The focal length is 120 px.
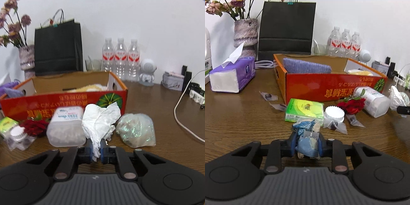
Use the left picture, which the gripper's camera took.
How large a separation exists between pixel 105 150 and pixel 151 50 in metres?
0.61

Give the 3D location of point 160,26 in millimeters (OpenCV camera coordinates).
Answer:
(313, -411, 473)

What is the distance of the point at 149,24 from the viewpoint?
48.1cm

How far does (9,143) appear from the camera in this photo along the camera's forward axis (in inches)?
6.80

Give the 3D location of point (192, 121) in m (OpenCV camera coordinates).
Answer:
(0.265, 0.048, 0.267)

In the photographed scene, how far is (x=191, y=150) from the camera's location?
0.568ft

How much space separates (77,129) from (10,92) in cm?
23.0

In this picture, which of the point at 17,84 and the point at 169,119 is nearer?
the point at 169,119

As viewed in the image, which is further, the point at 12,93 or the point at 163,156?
the point at 12,93

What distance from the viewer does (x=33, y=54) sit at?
56.7 centimetres

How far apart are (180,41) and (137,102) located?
1.582 ft

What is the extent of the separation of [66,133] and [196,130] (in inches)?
12.28

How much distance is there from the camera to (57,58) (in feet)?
1.73

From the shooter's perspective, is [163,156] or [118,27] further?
[118,27]

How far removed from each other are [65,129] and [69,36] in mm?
480

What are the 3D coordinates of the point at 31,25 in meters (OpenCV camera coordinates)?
(-0.459, -0.537, 0.555)

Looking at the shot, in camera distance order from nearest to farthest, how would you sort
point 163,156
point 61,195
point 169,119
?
point 61,195 < point 163,156 < point 169,119

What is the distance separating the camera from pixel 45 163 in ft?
0.20

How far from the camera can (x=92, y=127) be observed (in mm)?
138

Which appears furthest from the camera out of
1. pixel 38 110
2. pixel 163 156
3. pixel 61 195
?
pixel 38 110

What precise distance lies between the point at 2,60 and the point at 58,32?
0.68m

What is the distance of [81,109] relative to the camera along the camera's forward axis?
0.24 m

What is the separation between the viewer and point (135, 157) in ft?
0.26
